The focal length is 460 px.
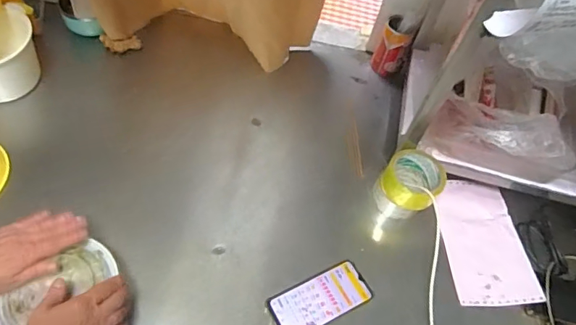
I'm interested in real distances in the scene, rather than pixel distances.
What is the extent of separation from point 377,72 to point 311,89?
0.167 m

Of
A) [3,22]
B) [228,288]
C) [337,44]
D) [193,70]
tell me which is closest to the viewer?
[228,288]

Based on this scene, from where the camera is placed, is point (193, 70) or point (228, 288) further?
point (193, 70)

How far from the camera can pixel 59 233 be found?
0.665 metres

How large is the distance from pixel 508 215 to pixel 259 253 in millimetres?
470

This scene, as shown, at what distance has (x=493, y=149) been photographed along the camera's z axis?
0.781 metres

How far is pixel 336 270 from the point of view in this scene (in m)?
0.756

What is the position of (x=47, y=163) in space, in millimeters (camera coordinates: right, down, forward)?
(-454, 2, 837)

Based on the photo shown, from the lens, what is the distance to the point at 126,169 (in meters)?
0.833

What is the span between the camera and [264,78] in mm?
992

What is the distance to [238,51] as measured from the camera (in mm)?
1039

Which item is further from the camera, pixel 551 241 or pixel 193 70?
pixel 193 70

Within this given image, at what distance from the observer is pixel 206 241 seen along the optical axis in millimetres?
768

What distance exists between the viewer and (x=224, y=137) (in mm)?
887

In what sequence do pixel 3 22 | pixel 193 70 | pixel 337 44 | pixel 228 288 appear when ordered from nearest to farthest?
pixel 228 288 < pixel 3 22 < pixel 193 70 < pixel 337 44

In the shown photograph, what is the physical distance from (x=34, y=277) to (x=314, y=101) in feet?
2.013

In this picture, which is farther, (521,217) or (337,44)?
(337,44)

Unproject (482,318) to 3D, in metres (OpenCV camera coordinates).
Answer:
(0.325, 0.260, 0.791)

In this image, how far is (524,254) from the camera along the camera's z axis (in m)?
0.831

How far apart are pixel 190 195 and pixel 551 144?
591 millimetres

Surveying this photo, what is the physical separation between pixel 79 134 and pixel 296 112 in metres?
0.438

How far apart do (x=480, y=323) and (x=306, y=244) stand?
0.315 metres

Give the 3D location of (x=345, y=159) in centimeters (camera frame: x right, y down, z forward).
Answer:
(11.3, -0.7, 90.5)
